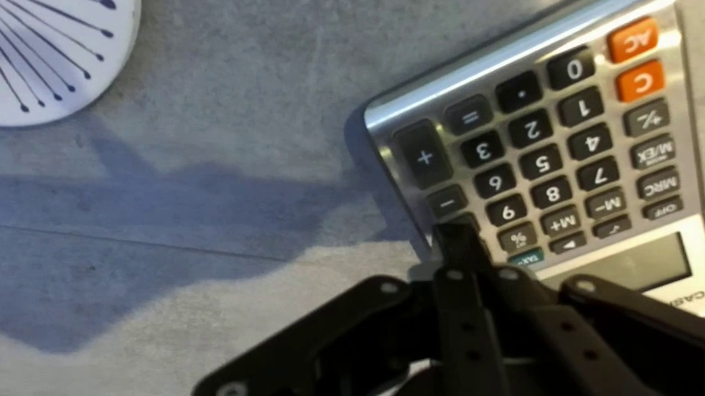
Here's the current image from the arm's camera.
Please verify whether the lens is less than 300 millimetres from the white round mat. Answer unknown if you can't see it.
Yes
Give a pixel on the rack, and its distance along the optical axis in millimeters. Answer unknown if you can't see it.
unknown
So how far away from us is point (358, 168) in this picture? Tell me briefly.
Relative to the camera, point (358, 168) sits at a depth of 179 millimetres.
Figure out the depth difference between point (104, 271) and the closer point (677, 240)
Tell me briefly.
Behind point (677, 240), at a greater camera distance, sits point (104, 271), by 29 millimetres.
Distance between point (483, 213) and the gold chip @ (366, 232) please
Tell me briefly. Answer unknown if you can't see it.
unknown
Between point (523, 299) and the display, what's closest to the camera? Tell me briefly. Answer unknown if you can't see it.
Between point (523, 299) and the display, the one closer to the camera is point (523, 299).
